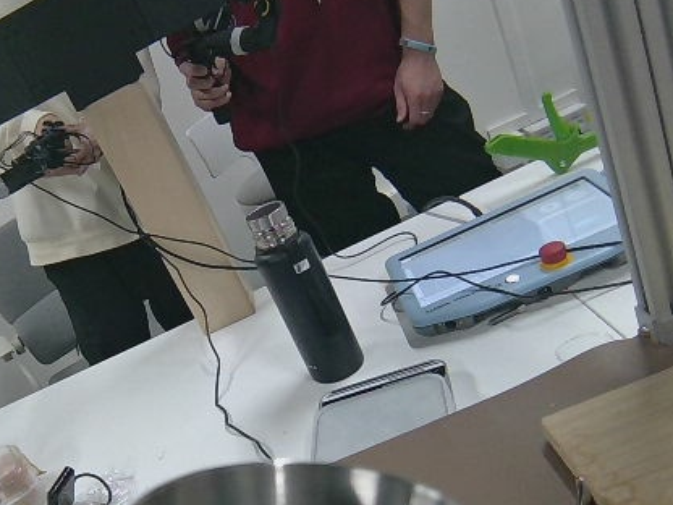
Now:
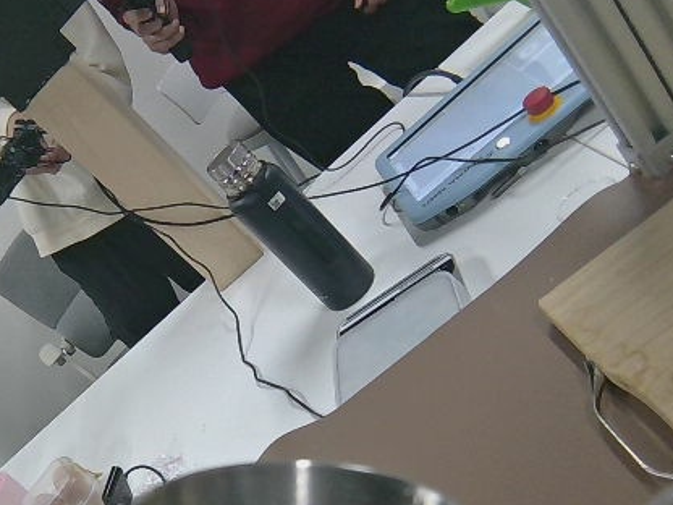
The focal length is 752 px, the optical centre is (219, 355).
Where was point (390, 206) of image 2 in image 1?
[391, 304]
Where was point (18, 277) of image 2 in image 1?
out of view
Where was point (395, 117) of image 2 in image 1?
[410, 228]
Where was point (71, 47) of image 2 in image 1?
[142, 70]
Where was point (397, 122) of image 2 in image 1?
[410, 232]
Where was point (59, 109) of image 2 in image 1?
[113, 120]
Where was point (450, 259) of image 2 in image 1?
[442, 366]
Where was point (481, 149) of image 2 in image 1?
[491, 278]
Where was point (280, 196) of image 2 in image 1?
[306, 263]
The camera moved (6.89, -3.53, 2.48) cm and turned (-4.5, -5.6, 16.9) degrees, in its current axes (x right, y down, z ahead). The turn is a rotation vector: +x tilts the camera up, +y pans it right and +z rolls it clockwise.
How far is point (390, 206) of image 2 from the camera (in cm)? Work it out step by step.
Match in image 1: (391, 304)
Lens distortion: small
With the camera's turn undone = (391, 304) rotated by (4.5, 5.6, -16.9) degrees = (439, 182)
Parallax in x = 439 − 390 = 49 px
Pixels from centre = 439 − 219 = 220 px
Depth = (focal length × move right − pixels from centre × move ahead) / parallax = (752 × 6.89 − 220 × 2.48) / 49 = (5181.28 − 545.6) / 49 = 4635.68 / 49 = 94.6 cm
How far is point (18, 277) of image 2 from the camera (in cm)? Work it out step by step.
Match in image 1: out of view, so can't triangulate
Depth by eye ≈ 220.8 cm
